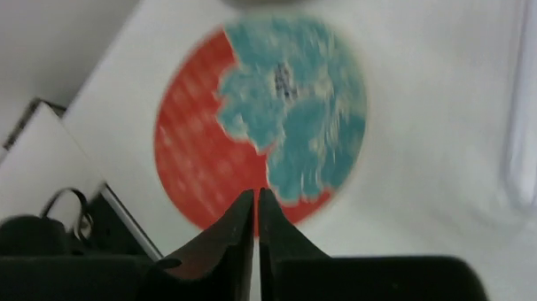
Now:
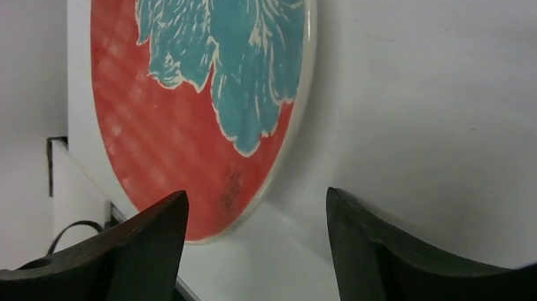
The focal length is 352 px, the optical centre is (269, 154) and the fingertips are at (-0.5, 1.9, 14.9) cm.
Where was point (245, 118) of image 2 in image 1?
[289, 181]
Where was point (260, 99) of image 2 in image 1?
[304, 178]
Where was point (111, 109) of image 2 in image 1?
[169, 125]
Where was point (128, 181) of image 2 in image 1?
[167, 179]
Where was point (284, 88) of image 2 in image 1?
[327, 182]
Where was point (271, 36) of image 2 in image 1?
[326, 153]
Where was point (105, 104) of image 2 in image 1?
[164, 119]
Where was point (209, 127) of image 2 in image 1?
[256, 175]
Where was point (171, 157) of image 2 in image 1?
[212, 177]
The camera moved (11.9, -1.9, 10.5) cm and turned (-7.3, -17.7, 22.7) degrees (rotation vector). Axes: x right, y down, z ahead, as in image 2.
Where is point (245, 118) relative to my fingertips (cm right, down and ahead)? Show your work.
Match in image 1: (289, 181)
Lens distortion: small
Corrected for the turn = (289, 181) rotated by (7.3, 17.7, -22.7) degrees = (402, 104)
Disparity in x = 402 − 245 = 157 px
Pixels from centre = 402 − 269 = 133 px
Depth = (focal length × move right − pixels from centre × move ahead) / disparity = (352 × 11.9 − 133 × 10.5) / 157 = (4188.8 − 1396.5) / 157 = 2792.3 / 157 = 17.8 cm
Right of the camera = (x − centre x) × depth / focal length = (245 − 269) × 17.8 / 352 = -1.2 cm
Down from the camera = (y − centre y) × depth / focal length = (118 − 154) × 17.8 / 352 = -1.8 cm
From the fingertips = (right, down, depth) − fingertips = (-1.2, -1.8, 17.8) − (-0.5, 1.9, 14.9) = (-0.7, -3.7, 2.9) cm
Would the fingertips close on that exact spot? no
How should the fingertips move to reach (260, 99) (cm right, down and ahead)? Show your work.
Match in image 1: (304, 178)
Lens distortion: small
Corrected for the turn = (304, 178) rotated by (7.3, 17.7, -22.7) degrees = (417, 95)
Disparity in x = 417 − 260 = 157 px
Pixels from centre = 417 − 269 = 148 px
Depth = (focal length × move right − pixels from centre × move ahead) / disparity = (352 × 11.9 − 148 × 10.5) / 157 = (4188.8 − 1554) / 157 = 2634.8 / 157 = 16.8 cm
Right of the camera = (x − centre x) × depth / focal length = (260 − 269) × 16.8 / 352 = -0.4 cm
Down from the camera = (y − centre y) × depth / focal length = (99 − 154) × 16.8 / 352 = -2.6 cm
From the fingertips = (right, down, depth) − fingertips = (-0.4, -2.6, 16.8) − (-0.5, 1.9, 14.9) = (0.1, -4.5, 1.9) cm
Would the fingertips close on that exact spot? no
